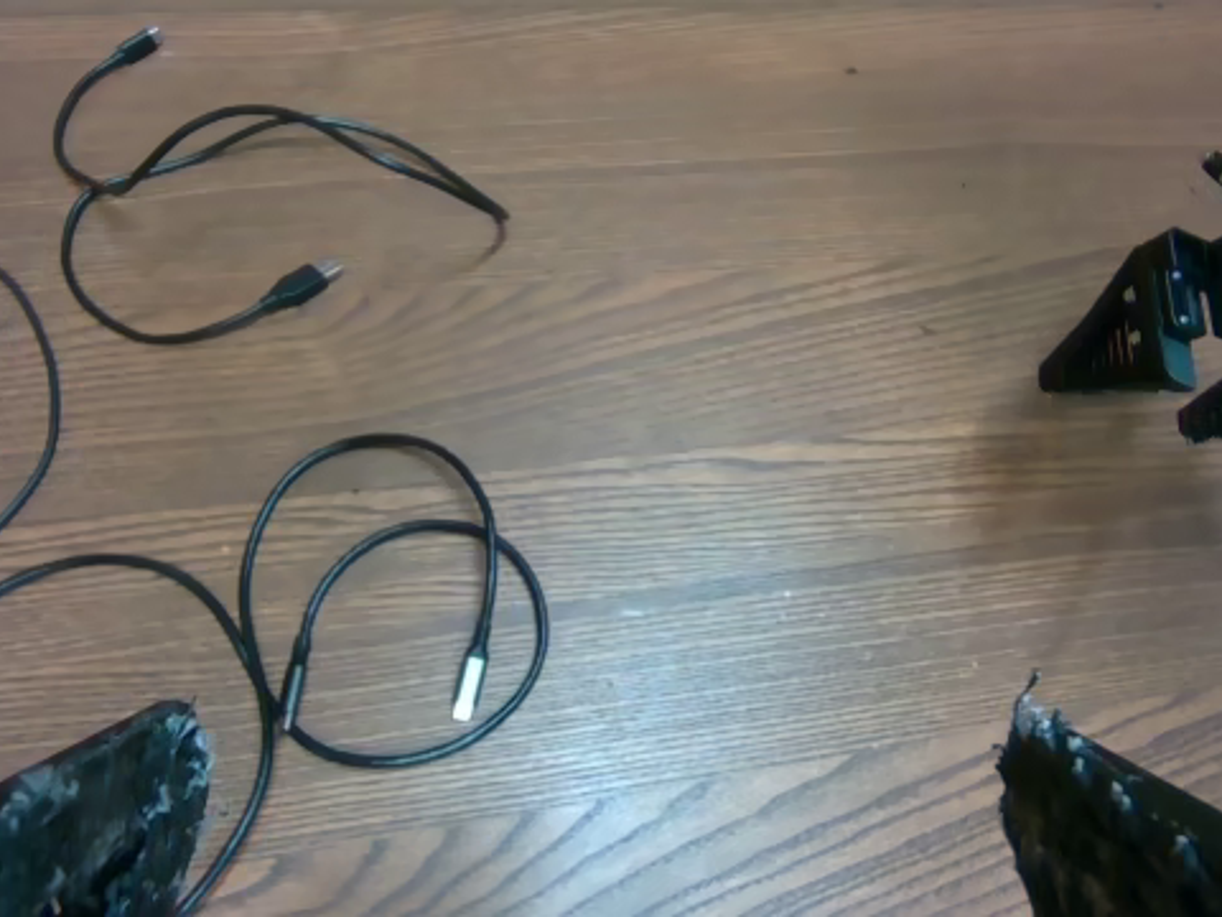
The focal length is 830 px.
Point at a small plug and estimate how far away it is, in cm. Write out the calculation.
Location: (311, 278)
Opposite edges: (263, 304), (339, 267)
Span in pixels = sqrt((339 - 263)^2 + (304 - 267)^2) = 85 px
Physical span ≈ 4.6 cm
Depth = focal length * physical span / span in pixels = 830 * 4.6 / 85 = 44.9 cm
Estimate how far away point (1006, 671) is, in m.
0.408
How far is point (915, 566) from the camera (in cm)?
42.8
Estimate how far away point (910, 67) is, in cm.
61.8
